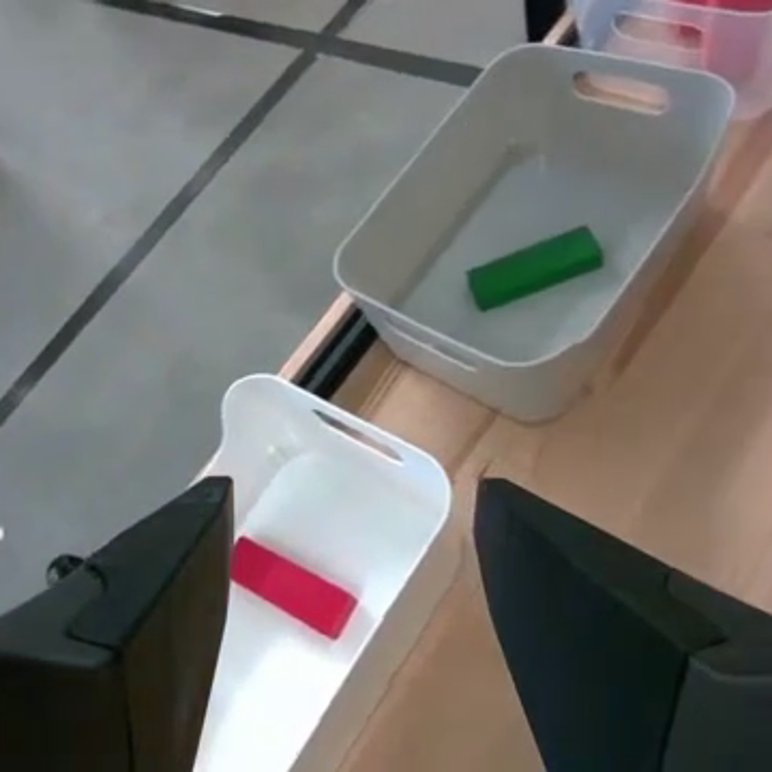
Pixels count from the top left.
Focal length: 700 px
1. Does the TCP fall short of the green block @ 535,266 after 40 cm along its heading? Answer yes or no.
No.
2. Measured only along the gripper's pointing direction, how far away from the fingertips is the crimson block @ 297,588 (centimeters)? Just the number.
22.2
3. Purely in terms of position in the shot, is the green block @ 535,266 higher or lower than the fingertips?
Higher.
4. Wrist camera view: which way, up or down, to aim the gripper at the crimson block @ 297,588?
down
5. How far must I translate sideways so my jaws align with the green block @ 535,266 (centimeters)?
right 12.7
